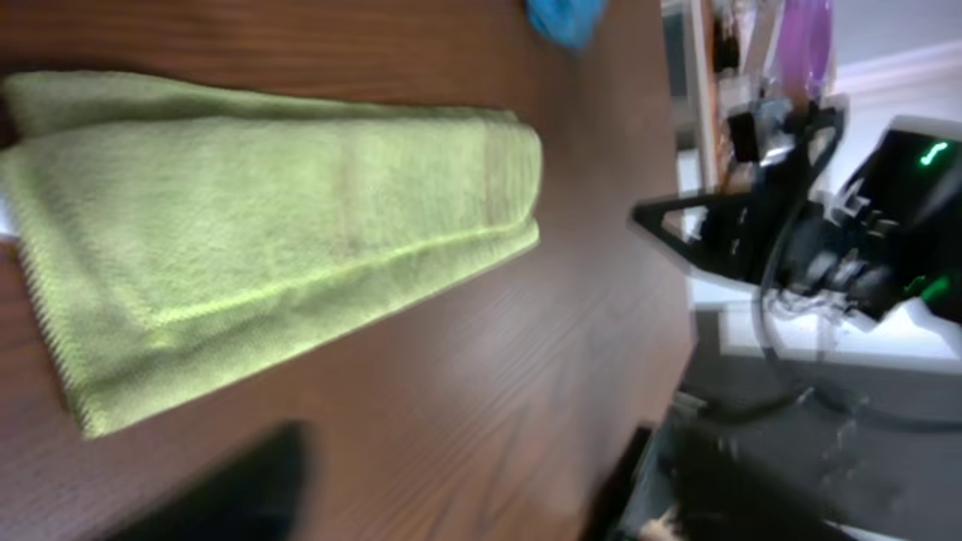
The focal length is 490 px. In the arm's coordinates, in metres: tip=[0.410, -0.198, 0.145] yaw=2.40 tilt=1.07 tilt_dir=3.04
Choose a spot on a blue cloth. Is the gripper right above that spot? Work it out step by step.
Blue cloth: pixel (556, 24)
Spot straight below the gripper: (160, 384)
Offset right in the image ≈ 0.291 m
Offset up in the image ≈ 0.284 m
Image right, in the arm's axes = (cos(yaw), sin(yaw)) = (cos(2.40), sin(2.40)) = (-0.737, 0.675)
Image up, in the arm's axes = (-sin(yaw), cos(yaw)) = (-0.675, -0.737)
Move = offset right × image right + offset up × image up = 0.291 × (-0.737, 0.675) + 0.284 × (-0.675, -0.737) = (-0.406, -0.013) m
Goal = tip + move = (0.410, -0.198) + (-0.406, -0.013) = (0.004, -0.211) m
Length of the move = √((-0.406)² + (-0.013)²) = 0.406 m
Lined up (within 0.02 m)? 0.406 ≥ 0.02, so no
